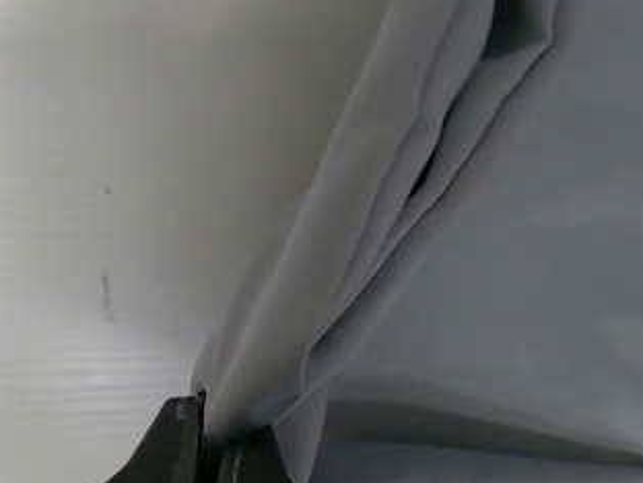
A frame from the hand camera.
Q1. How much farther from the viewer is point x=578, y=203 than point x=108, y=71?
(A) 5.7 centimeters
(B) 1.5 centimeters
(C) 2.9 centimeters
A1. A

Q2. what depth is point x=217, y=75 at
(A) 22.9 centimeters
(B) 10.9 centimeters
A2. A

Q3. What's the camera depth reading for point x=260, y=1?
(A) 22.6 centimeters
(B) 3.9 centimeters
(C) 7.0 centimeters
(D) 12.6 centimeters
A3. A

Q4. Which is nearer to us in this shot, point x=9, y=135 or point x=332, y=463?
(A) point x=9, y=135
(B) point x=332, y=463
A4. A

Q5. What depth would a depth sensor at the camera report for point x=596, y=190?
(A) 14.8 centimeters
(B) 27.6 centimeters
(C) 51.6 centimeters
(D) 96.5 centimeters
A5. B

